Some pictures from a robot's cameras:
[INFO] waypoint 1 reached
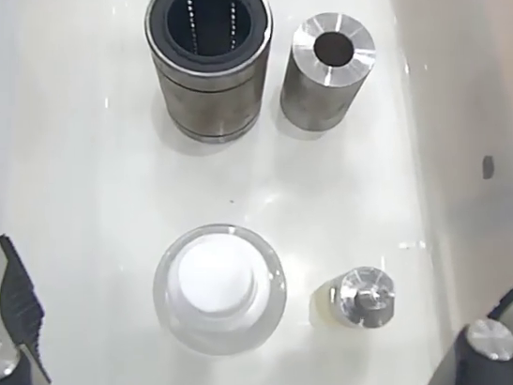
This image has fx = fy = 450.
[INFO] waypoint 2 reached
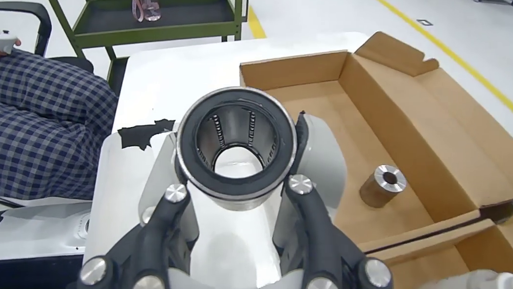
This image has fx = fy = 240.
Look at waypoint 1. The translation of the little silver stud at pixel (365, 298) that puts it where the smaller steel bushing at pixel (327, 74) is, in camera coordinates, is 12 millimetres left, 95 millimetres up and 21 millimetres forward.
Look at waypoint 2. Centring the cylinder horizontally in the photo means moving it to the left.
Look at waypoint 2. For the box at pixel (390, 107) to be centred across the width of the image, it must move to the left.
